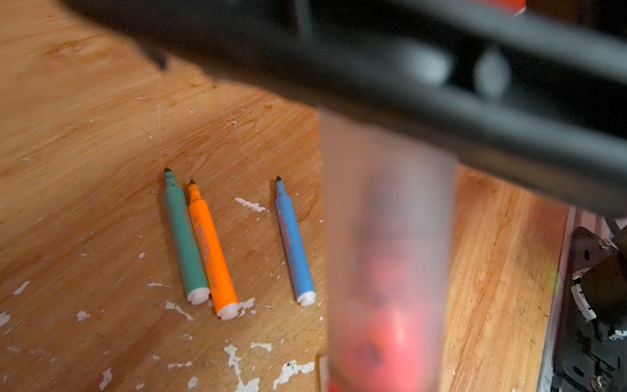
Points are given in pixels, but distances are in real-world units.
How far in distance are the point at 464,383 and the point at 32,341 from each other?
0.299 m

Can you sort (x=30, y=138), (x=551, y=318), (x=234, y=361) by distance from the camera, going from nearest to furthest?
(x=234, y=361), (x=551, y=318), (x=30, y=138)

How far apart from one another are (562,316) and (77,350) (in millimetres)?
403

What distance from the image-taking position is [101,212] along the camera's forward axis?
30.9 centimetres

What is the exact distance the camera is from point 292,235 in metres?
0.310

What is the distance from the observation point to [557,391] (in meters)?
0.275

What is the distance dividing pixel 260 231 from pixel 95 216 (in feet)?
0.408

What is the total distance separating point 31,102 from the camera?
36.5 cm

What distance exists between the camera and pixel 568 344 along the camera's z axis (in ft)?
0.967

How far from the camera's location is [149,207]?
0.320 metres

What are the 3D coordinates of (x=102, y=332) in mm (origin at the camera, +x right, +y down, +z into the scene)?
(-136, 84, 258)

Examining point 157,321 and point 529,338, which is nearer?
point 157,321

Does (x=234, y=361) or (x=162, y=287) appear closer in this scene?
(x=234, y=361)

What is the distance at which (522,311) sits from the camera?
0.315 m

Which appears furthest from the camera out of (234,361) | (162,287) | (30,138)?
(30,138)

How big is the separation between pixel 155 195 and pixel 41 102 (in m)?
0.142

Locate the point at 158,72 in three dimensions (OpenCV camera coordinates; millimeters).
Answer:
(-164, -126, 421)

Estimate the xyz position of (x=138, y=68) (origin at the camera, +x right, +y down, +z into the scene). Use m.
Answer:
(-0.184, -0.129, 0.419)

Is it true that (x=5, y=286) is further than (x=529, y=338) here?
No

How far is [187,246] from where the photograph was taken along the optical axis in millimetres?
290

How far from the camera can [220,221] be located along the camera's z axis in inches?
12.68

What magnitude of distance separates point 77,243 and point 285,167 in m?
0.177

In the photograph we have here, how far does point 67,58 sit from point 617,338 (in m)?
0.617
